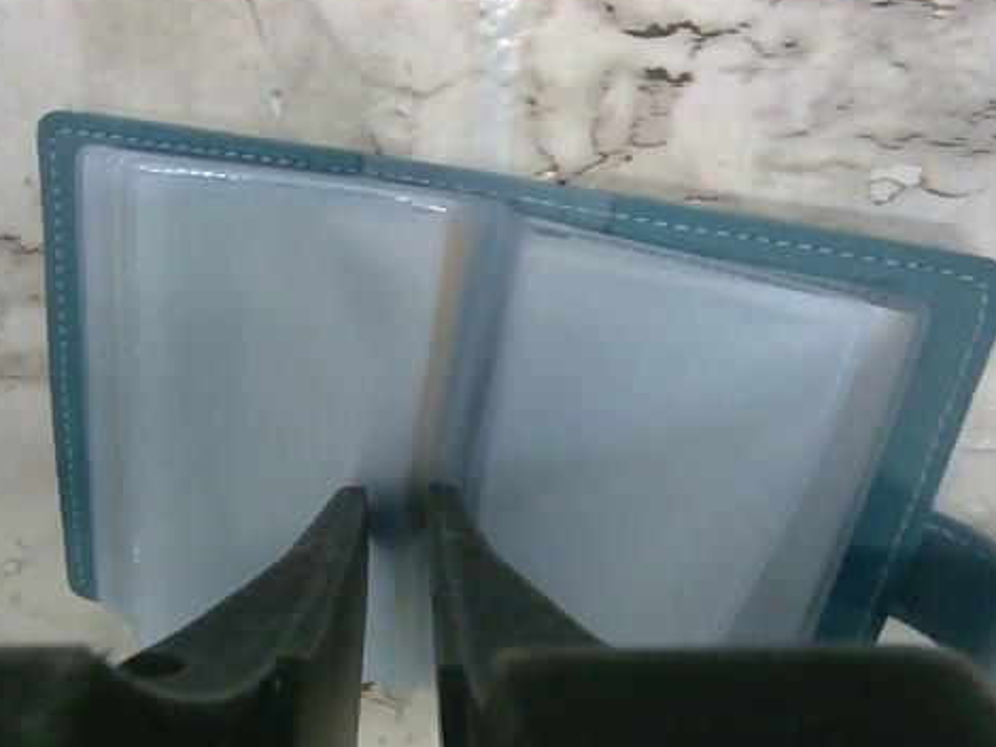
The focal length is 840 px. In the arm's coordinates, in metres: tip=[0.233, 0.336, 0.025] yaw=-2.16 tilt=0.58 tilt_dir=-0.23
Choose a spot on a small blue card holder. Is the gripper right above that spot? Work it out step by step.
Small blue card holder: at (918, 567)
Spot straight below the gripper: (400, 507)
Gap right in the picture: about 0.086 m
Gap up in the picture: about -0.005 m
Picture right, in the arm's axes = (cos(yaw), sin(yaw)) = (cos(-2.16), sin(-2.16)) = (-0.556, -0.831)
Picture up, in the arm's axes = (-sin(yaw), cos(yaw)) = (0.831, -0.556)
Move = gap right * picture right + gap up * picture up = 0.086 * (-0.556, -0.831) + (-0.005) * (0.831, -0.556) = (-0.052, -0.069) m
New position = tip + move = (0.233, 0.336) + (-0.052, -0.069) = (0.181, 0.267) m
Length of the move = sqrt((-0.052)^2 + (-0.069)^2) = 0.086 m
Lined up (within 0.02 m)? 0.086 >= 0.02, so no
